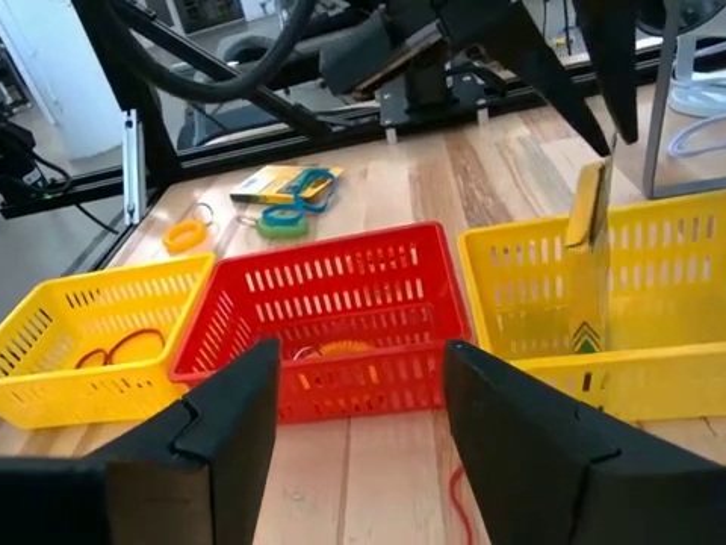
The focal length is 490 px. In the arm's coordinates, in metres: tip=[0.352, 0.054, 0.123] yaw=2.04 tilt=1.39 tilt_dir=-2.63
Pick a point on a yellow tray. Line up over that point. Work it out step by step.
Yellow tray: pixel (699, 361)
Where the gripper would land: below the image
Gap right in the image ≈ 0.123 m
Gap up in the image ≈ 0.064 m
Image right, in the arm's axes = (cos(yaw), sin(yaw)) = (cos(2.04), sin(2.04)) = (-0.452, 0.892)
Image up, in the arm's axes = (-sin(yaw), cos(yaw)) = (-0.892, -0.452)
Move = gap right × image right + gap up × image up = 0.123 × (-0.452, 0.892) + 0.064 × (-0.892, -0.452) = (-0.113, 0.081) m
Target = tip + move = (0.352, 0.054) + (-0.113, 0.081) = (0.239, 0.135) m
Length of the move = √((-0.113)² + 0.081²) = 0.139 m
Lined up before moving (within 0.02 m)? 0.139 ≥ 0.02, so no
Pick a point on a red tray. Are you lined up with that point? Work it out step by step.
Red tray: pixel (356, 292)
Where the gripper would land: below the image
Gap right in the image ≈ -0.012 m
Gap up in the image ≈ 0.193 m
Image right, in the arm's axes = (cos(yaw), sin(yaw)) = (cos(2.04), sin(2.04)) = (-0.452, 0.892)
Image up, in the arm's axes = (-sin(yaw), cos(yaw)) = (-0.892, -0.452)
Move = gap right × image right + gap up × image up = -0.012 × (-0.452, 0.892) + 0.193 × (-0.892, -0.452) = (-0.167, -0.098) m
Target = tip + move = (0.352, 0.054) + (-0.167, -0.098) = (0.185, -0.044) m
Length of the move = √((-0.167)² + (-0.098)²) = 0.194 m
Lined up (within 0.02 m)? 0.194 ≥ 0.02, so no
